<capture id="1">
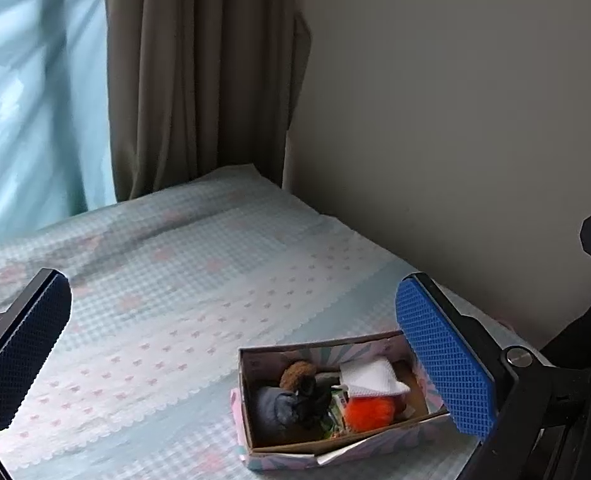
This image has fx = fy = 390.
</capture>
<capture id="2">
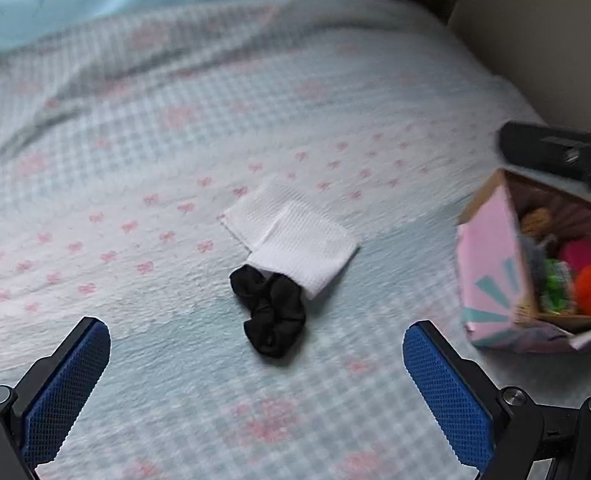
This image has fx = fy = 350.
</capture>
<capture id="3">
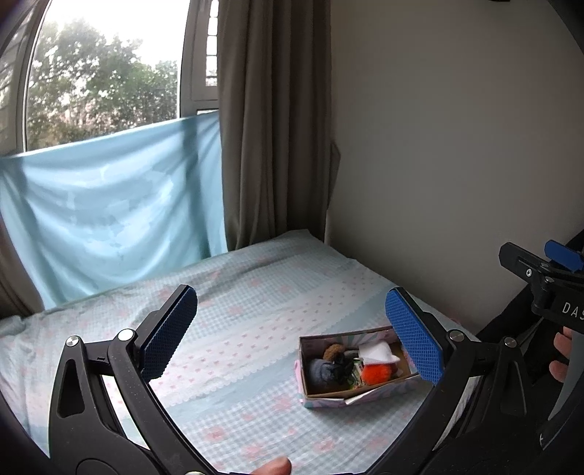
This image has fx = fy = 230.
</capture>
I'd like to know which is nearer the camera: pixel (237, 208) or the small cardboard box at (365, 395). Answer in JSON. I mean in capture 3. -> {"value": "small cardboard box at (365, 395)"}
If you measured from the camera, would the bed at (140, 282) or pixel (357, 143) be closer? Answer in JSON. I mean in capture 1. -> {"value": "bed at (140, 282)"}
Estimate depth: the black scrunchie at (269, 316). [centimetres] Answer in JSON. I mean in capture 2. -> {"value_cm": 29.2}
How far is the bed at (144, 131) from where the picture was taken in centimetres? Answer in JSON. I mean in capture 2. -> {"value_cm": 38.0}
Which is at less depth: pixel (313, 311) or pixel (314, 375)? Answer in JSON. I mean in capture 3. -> {"value": "pixel (314, 375)"}
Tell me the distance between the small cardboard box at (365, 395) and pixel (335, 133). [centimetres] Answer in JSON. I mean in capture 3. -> {"value_cm": 109.5}
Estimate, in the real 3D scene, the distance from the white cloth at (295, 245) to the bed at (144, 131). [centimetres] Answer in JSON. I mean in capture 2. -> {"value_cm": 22.9}
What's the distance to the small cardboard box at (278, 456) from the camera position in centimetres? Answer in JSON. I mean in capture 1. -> {"value_cm": 46.1}
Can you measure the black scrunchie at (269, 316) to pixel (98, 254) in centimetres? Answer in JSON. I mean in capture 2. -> {"value_cm": 17.4}
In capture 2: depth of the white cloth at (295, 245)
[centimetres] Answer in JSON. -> {"value_cm": 35.0}
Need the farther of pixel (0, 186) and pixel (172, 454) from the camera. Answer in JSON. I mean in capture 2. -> {"value": "pixel (0, 186)"}
